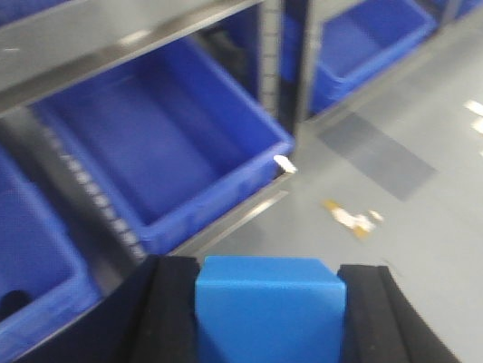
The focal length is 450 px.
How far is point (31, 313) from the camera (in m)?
0.764
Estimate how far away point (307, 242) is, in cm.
119.3
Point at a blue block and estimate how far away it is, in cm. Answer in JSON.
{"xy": [269, 313], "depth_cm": 11.0}
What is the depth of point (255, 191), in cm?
103.5
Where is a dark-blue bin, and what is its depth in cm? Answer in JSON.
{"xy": [177, 144], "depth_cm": 109.9}
